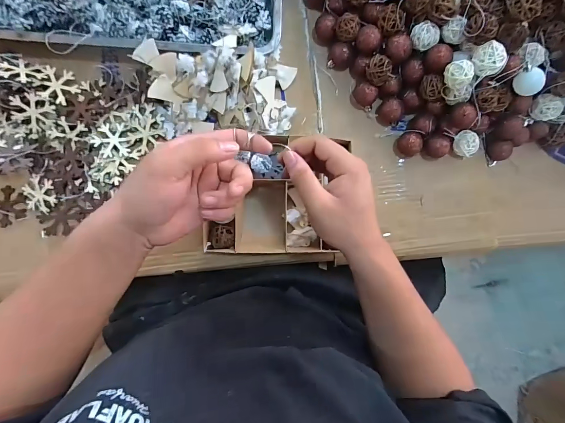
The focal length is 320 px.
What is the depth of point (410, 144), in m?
0.487
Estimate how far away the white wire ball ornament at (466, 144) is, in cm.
51.2
